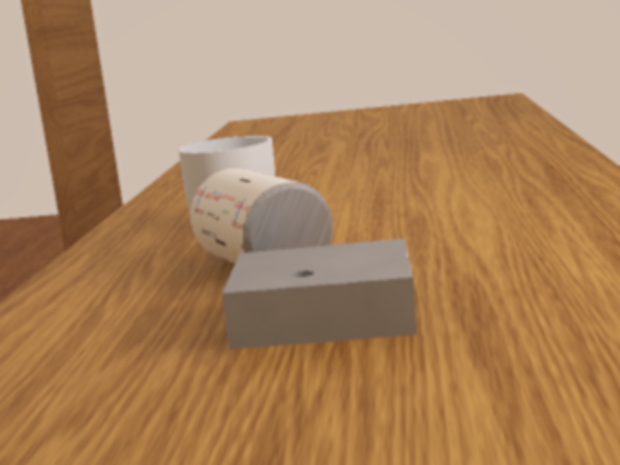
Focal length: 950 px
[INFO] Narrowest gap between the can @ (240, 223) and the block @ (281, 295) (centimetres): 2cm
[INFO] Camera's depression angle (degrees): 13°
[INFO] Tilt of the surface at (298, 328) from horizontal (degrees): 90°
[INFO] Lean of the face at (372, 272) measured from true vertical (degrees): 89°
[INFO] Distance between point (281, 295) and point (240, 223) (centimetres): 13cm
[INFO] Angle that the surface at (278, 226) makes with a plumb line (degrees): 0°
